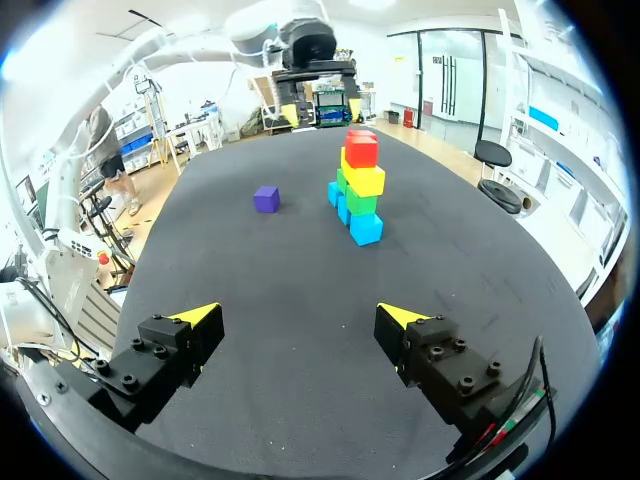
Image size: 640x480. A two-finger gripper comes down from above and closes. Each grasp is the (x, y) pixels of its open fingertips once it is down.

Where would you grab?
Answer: [[250, 202], [287, 205]]

